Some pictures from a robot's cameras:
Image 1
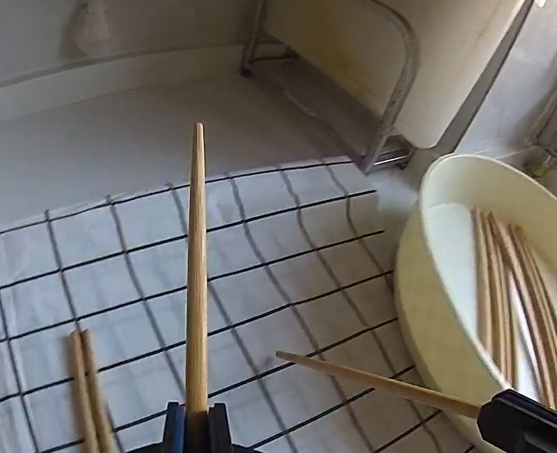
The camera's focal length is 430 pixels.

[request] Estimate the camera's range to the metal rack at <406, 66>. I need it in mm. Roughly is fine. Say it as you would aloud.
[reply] three hundred forty-three millimetres
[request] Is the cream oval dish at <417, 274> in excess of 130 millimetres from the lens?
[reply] yes
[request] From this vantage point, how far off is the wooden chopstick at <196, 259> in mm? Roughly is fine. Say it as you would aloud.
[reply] one hundred forty-seven millimetres
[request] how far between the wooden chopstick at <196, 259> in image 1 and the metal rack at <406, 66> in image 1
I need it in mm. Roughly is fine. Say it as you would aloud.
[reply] two hundred eighty-seven millimetres
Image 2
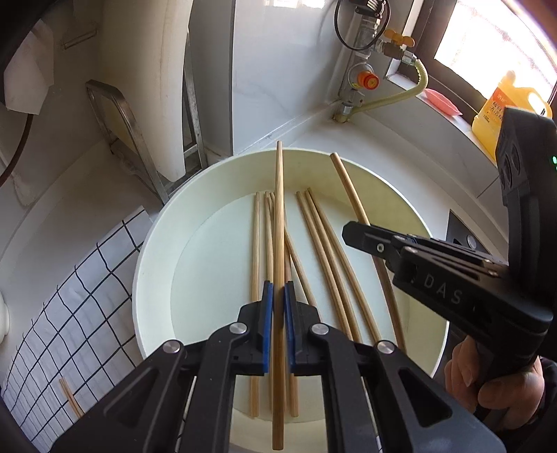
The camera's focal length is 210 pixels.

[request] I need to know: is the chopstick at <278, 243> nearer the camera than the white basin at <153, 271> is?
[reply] yes
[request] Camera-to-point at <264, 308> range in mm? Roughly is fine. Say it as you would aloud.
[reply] ninety-three millimetres
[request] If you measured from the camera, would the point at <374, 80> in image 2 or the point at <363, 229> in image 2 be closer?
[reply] the point at <363, 229> in image 2
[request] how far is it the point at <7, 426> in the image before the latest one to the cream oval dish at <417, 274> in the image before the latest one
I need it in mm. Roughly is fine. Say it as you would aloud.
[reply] two hundred seventy-five millimetres
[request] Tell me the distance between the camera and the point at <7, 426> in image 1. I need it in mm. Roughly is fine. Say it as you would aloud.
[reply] one hundred eighty-four millimetres
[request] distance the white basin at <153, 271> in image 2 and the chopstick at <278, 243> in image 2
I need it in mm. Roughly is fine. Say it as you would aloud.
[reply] one hundred ten millimetres
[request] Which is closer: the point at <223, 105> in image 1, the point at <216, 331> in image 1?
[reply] the point at <216, 331> in image 1
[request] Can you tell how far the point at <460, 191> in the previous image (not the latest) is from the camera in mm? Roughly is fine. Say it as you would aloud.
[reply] four hundred one millimetres
